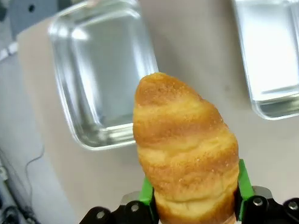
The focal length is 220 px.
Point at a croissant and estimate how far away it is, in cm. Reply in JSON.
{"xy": [184, 157], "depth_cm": 11.2}
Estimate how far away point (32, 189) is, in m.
1.413
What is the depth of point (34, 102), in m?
0.314
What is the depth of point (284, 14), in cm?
28.6
